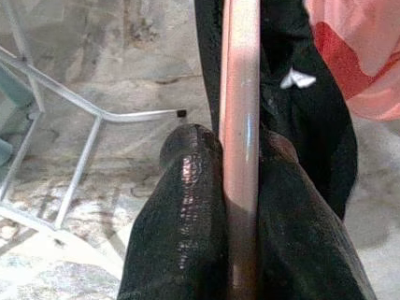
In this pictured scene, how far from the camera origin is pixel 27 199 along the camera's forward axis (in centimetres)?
109.8

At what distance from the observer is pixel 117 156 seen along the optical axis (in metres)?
1.09

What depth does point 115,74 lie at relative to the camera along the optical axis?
1.29 m

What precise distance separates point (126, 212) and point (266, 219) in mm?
949

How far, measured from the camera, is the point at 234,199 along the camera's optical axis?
68 millimetres

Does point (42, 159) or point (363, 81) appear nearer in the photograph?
point (363, 81)

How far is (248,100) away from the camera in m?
0.07

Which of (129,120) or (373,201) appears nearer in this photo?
(373,201)

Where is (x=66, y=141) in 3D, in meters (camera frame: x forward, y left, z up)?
(1.170, 0.411, 0.027)

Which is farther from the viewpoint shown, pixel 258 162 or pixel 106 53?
pixel 106 53

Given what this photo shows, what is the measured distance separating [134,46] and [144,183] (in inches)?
22.63

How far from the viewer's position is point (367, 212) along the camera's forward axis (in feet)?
2.73

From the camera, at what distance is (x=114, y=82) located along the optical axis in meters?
1.27

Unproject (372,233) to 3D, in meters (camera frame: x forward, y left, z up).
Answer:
(0.810, -0.362, -0.173)

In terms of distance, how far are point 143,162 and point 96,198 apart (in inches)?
6.20

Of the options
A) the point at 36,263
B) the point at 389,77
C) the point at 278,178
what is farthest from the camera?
the point at 36,263

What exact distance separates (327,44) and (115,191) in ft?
2.15

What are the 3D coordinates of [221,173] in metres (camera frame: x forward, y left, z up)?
(0.073, -0.004, -0.004)

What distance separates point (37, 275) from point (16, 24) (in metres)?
0.60

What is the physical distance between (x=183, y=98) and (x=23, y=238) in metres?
0.59

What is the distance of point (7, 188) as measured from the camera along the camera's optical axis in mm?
1081

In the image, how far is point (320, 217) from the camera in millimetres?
64

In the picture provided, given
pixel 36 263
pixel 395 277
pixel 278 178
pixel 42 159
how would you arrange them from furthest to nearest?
pixel 42 159 > pixel 36 263 > pixel 395 277 > pixel 278 178
